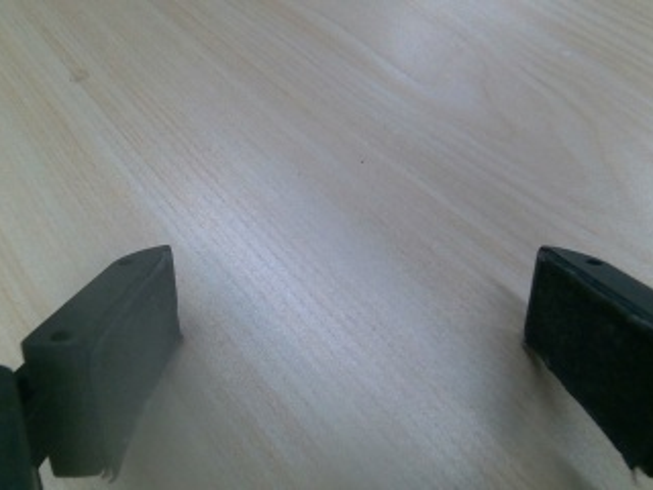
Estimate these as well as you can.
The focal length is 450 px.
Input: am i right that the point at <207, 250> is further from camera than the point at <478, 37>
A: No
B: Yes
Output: A: No
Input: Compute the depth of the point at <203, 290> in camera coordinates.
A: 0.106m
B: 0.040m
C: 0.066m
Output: A: 0.106m
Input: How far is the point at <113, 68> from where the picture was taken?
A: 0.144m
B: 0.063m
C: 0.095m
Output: A: 0.144m
